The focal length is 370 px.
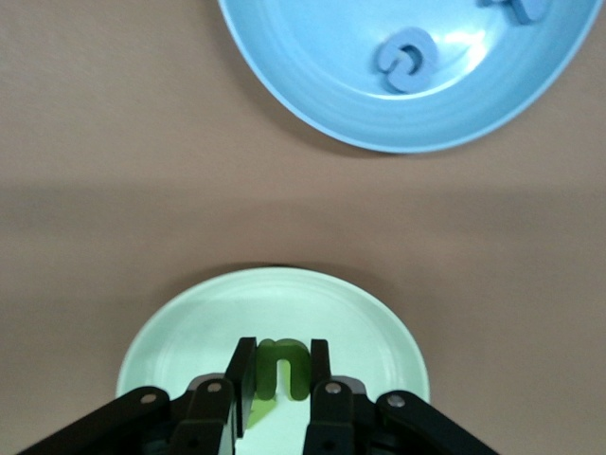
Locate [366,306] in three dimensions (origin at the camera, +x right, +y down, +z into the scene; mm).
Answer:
(37, 46, 225)

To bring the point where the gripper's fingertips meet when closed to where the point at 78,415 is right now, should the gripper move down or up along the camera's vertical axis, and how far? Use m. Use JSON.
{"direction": "down", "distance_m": 0.067}

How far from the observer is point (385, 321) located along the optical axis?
22.6cm

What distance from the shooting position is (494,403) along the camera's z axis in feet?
0.896

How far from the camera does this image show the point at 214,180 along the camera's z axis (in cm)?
22.1

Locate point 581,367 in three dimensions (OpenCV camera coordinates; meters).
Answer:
(0.204, 0.101, 0.270)

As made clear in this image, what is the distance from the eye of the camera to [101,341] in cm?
24.2

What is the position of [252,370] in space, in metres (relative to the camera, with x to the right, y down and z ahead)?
(-0.022, 0.056, 0.147)

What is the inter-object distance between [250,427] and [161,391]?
16.7 cm

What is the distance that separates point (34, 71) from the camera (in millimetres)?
200

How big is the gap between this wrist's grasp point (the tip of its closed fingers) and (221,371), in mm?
102

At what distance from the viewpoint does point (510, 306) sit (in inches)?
9.98

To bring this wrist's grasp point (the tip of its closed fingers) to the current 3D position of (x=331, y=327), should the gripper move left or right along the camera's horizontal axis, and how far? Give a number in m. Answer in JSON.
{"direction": "right", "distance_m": 0.027}

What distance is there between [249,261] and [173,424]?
0.436 feet

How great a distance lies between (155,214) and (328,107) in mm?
121

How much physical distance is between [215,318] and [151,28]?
173 millimetres

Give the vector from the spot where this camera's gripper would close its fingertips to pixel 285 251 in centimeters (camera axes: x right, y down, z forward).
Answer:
(-0.3, -4.9, 7.0)

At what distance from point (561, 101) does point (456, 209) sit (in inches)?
3.44

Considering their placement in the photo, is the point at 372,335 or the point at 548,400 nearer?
the point at 372,335

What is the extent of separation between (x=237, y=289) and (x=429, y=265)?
0.126 meters

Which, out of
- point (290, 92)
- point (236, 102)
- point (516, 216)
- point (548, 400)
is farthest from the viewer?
point (548, 400)

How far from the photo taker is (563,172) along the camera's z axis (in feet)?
0.759

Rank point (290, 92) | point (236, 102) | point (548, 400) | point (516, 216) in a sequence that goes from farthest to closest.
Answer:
point (548, 400)
point (516, 216)
point (236, 102)
point (290, 92)

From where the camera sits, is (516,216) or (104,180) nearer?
(104,180)

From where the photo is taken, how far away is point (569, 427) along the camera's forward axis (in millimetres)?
283

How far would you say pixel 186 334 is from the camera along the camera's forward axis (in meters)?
0.236

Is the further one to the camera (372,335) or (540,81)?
(372,335)
